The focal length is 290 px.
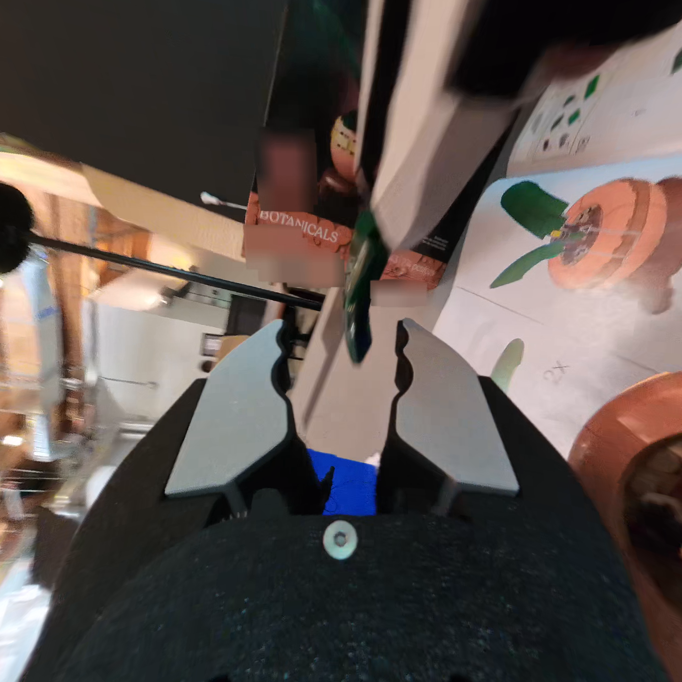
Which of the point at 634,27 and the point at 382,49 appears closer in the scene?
the point at 634,27

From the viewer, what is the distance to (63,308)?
13.659 ft

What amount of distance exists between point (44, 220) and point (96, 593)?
4.57 metres

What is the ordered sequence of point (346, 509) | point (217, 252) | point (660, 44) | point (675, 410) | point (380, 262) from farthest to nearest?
1. point (217, 252)
2. point (346, 509)
3. point (660, 44)
4. point (380, 262)
5. point (675, 410)

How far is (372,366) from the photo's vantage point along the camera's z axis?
0.38 metres

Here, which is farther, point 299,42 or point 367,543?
point 299,42

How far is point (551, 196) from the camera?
18.2 centimetres

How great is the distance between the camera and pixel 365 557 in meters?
0.05

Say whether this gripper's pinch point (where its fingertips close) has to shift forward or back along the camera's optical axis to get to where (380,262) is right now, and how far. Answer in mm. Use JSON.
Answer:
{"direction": "back", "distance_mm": 36}

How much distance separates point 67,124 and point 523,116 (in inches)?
17.45

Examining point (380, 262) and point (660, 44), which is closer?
point (380, 262)

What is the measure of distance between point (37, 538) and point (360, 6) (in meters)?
1.31

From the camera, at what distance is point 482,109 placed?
0.180ft

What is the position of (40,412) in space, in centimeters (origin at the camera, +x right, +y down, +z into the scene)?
(-326.5, 77.3, 310.7)

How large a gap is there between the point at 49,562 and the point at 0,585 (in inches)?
166.74

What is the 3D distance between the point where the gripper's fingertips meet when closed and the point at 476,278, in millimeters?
152

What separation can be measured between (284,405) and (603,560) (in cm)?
7.2

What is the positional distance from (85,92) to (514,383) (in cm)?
47.7

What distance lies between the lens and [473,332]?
0.23 meters

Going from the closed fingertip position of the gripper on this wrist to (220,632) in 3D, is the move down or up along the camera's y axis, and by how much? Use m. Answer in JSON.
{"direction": "down", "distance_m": 0.050}

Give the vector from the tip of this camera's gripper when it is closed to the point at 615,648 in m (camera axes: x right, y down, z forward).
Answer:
(0.039, 0.053, -0.103)

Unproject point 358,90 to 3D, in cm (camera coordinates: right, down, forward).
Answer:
(1.3, -17.9, 20.5)

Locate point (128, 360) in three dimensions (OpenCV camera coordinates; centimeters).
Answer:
(-352.2, 31.5, 474.0)

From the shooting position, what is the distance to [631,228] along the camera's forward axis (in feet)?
0.47

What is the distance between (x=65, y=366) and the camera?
3863 mm

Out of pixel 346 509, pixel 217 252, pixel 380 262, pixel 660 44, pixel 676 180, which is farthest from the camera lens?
pixel 217 252

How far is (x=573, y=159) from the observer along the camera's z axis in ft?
0.59
